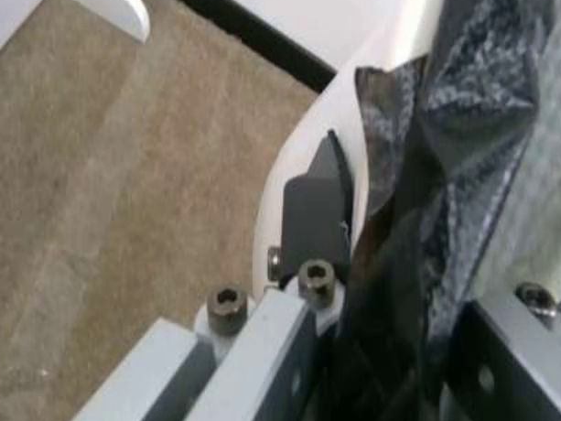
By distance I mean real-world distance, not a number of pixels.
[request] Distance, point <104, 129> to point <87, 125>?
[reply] 2.1 centimeters
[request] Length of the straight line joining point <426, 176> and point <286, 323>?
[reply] 3.4 centimeters
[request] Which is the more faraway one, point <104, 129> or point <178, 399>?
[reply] point <104, 129>
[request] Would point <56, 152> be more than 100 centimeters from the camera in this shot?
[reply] no
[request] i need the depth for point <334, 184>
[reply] 12.0 centimeters
